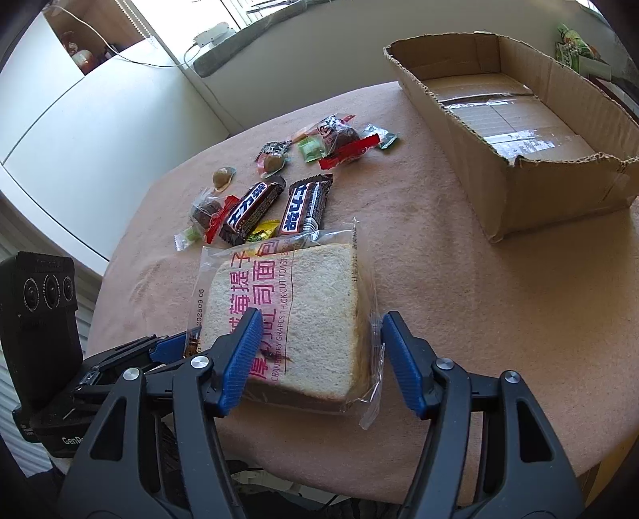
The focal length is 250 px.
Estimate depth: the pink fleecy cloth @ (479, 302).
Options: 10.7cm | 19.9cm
10.7cm
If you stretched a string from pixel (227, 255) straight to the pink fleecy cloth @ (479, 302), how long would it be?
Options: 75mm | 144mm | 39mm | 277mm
144mm
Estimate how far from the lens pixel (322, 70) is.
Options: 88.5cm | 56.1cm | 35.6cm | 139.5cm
56.1cm
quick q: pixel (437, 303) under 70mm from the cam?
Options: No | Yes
No
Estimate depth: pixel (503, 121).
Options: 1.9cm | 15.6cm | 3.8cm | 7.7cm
15.6cm
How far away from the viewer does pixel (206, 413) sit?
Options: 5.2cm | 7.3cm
5.2cm
